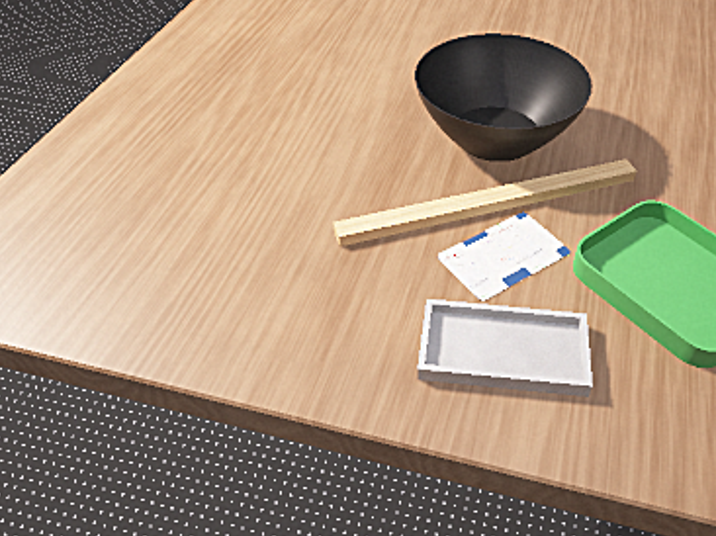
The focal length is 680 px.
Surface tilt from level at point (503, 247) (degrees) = 0
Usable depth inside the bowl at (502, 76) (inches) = 2
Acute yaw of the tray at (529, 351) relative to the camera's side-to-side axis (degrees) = 10
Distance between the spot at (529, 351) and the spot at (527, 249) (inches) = 4
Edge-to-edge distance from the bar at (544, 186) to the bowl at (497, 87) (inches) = 1
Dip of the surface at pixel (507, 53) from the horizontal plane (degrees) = 65
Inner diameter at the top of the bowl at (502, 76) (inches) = 6
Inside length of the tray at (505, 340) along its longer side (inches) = 4
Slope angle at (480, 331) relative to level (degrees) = 0
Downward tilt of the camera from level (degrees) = 47
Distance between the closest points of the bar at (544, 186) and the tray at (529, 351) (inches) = 3
